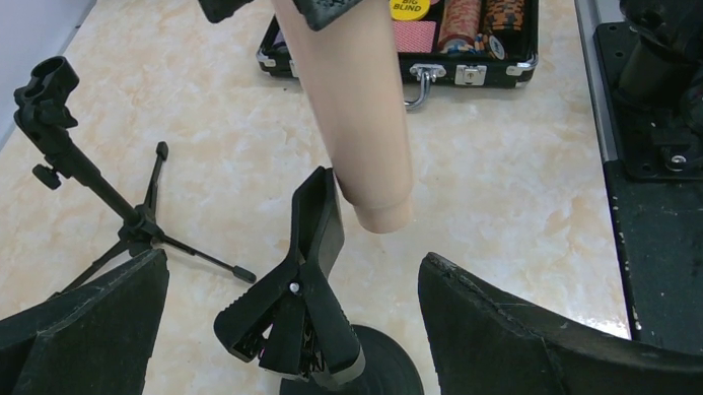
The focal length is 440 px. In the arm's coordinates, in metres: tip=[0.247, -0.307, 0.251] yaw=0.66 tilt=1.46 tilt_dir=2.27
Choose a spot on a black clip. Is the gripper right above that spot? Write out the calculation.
Black clip: at (308, 349)
Going straight down, the gripper lands at: (296, 278)
Gap right in the image ≈ 0.002 m
Gap up in the image ≈ -0.023 m
Image right, in the arm's axes = (cos(yaw), sin(yaw)) = (cos(0.66), sin(0.66)) = (0.790, 0.613)
Image up, in the arm's axes = (-sin(yaw), cos(yaw)) = (-0.613, 0.790)
Move = gap right · image right + gap up · image up = 0.002 · (0.790, 0.613) + (-0.023) · (-0.613, 0.790) = (0.016, -0.017) m
Target = tip + move = (0.247, -0.307) + (0.016, -0.017) = (0.263, -0.324) m
Distance to move = √(0.016² + (-0.017)²) = 0.023 m
Lined up (within 0.02 m)? 0.023 ≥ 0.02, so no
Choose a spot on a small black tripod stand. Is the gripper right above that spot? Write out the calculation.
Small black tripod stand: at (43, 116)
Going straight down, the gripper lands at: (296, 278)
Gap right in the image ≈ -0.183 m
Gap up in the image ≈ 0.148 m
Image right, in the arm's axes = (cos(yaw), sin(yaw)) = (cos(0.66), sin(0.66)) = (0.790, 0.613)
Image up, in the arm's axes = (-sin(yaw), cos(yaw)) = (-0.613, 0.790)
Move = gap right · image right + gap up · image up = -0.183 · (0.790, 0.613) + 0.148 · (-0.613, 0.790) = (-0.235, 0.005) m
Target = tip + move = (0.247, -0.307) + (-0.235, 0.005) = (0.012, -0.302) m
Distance to move = √((-0.235)² + 0.005²) = 0.235 m
Lined up (within 0.02 m)? 0.235 ≥ 0.02, so no
